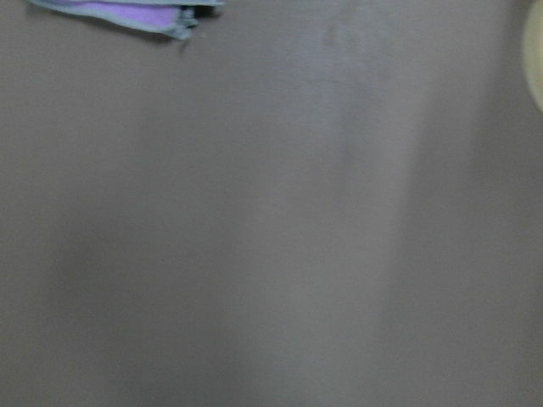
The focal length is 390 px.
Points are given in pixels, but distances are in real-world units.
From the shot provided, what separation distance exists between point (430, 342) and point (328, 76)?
0.214 metres

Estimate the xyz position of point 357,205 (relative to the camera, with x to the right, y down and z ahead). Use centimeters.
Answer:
(6.4, 0.3, 29.4)

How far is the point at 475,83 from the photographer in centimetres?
29.5

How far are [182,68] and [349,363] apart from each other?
0.830ft

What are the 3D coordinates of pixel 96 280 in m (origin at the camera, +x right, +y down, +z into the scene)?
(-0.130, 0.057, 0.289)

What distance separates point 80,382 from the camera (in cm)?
28.9

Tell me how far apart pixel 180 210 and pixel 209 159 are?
0.043 meters

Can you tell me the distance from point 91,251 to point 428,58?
0.949 ft

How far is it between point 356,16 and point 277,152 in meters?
0.118

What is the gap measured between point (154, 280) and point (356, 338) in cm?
15.7

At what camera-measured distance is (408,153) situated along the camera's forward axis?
0.967 ft

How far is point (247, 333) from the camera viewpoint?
29.3 centimetres

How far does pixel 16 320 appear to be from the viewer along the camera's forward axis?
287mm

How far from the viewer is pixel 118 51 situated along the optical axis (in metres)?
0.288

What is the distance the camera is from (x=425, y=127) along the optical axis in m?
0.295

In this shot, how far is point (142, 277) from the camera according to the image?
29.0cm

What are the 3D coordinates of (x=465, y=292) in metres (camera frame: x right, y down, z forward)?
(0.146, 0.068, 0.297)

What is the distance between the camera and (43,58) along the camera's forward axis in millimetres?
286
